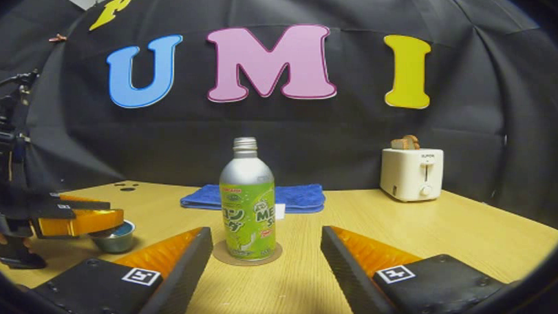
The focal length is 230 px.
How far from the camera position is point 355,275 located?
8.8 centimetres

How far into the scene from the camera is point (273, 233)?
10.47 inches

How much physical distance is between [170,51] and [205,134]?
1.050 feet

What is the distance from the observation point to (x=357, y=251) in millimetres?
114

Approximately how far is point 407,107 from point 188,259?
0.639 metres

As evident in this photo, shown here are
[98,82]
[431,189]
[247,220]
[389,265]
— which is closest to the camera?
[389,265]

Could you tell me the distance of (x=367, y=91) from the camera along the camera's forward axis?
54.1 cm

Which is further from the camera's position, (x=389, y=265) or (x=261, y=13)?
(x=261, y=13)

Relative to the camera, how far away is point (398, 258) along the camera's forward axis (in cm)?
9.5

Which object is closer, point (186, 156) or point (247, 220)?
point (247, 220)

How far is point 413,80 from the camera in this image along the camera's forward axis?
506 millimetres

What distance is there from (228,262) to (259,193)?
114 millimetres

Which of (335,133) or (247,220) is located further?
(335,133)

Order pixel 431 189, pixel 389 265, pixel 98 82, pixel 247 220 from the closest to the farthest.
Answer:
pixel 389 265
pixel 247 220
pixel 431 189
pixel 98 82

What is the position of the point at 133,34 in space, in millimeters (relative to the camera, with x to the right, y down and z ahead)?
(-491, -477, 510)

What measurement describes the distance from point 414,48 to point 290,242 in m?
0.661

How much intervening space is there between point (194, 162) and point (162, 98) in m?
0.252

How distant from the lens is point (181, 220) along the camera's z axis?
38.5 cm

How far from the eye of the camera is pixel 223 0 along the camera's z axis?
49.9cm

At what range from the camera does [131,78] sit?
553mm

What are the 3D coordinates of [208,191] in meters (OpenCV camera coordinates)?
(-0.193, 0.107, 0.571)

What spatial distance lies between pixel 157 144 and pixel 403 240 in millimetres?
706

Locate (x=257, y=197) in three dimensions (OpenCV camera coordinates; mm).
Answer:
(-23, 52, 239)
